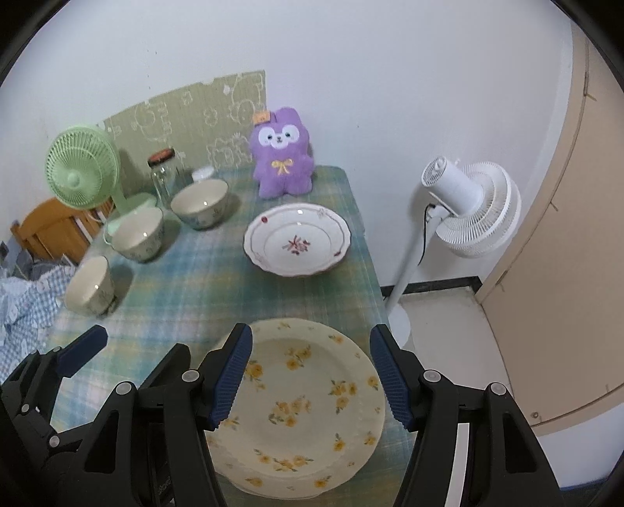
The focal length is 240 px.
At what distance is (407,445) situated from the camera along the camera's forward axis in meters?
0.208

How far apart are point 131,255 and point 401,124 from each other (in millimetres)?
706

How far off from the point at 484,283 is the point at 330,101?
3.907 feet

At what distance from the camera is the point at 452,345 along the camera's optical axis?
3.270ft

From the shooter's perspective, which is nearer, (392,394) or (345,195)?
(392,394)

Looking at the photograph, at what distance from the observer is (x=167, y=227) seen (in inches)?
18.83

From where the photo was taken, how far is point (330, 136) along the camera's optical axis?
1.849ft

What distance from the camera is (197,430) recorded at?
51 mm

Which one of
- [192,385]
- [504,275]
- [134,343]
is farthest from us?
[504,275]

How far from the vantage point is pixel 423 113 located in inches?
19.79

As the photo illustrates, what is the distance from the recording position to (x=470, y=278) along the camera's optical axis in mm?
1146

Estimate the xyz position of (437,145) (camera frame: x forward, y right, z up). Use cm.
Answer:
(57.6, 37.9, 36.3)

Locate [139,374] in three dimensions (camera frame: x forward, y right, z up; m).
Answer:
(0.266, -0.256, -0.161)

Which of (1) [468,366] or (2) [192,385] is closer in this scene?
(2) [192,385]

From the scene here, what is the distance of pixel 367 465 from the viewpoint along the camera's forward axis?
0.652 feet

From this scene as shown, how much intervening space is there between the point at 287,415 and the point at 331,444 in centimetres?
6.0

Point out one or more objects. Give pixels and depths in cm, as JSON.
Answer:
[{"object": "white floor fan", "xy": [468, 207], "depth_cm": 50.3}, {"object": "red flower", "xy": [297, 239], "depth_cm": 42.5}]

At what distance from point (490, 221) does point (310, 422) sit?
553mm
